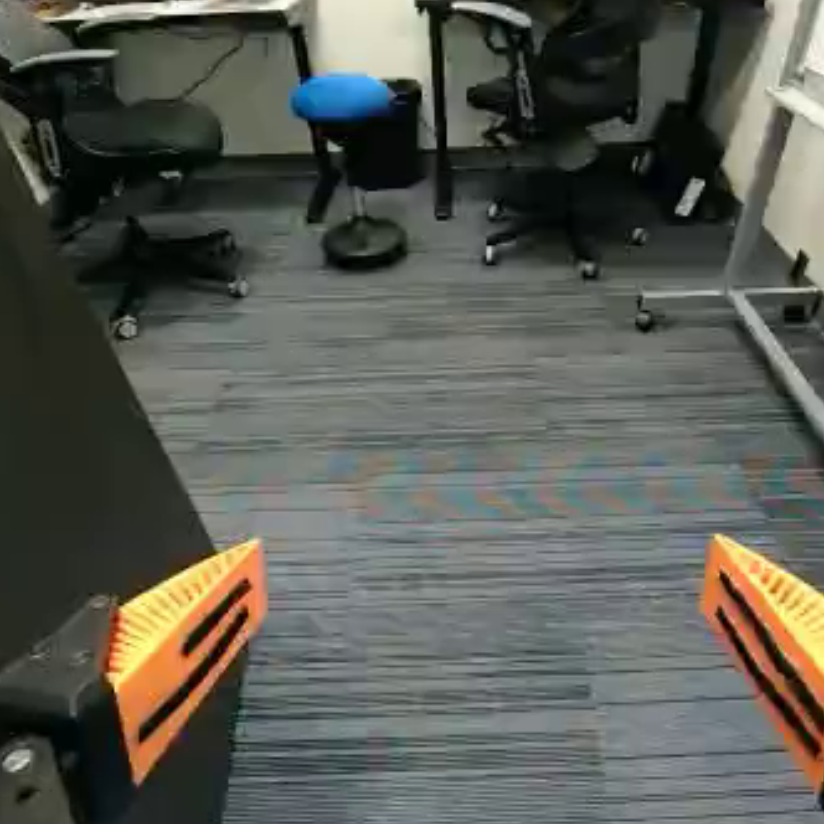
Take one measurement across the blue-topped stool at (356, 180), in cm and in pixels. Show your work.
True size: about 60.8 cm
Edges: (356, 75), (356, 269)
Size in the image = 269 - 75 = 194 px
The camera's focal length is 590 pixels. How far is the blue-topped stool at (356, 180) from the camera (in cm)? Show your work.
Distance from the camera = focal length * true size / size in the image = 590 * 60.8 / 194 = 184.9 cm
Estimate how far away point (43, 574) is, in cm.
52.4
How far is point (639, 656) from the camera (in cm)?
107.2
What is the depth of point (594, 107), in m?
1.857
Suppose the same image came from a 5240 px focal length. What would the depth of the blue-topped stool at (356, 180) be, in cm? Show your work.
Distance from the camera = focal length * true size / size in the image = 5240 * 60.8 / 194 = 1642.2 cm
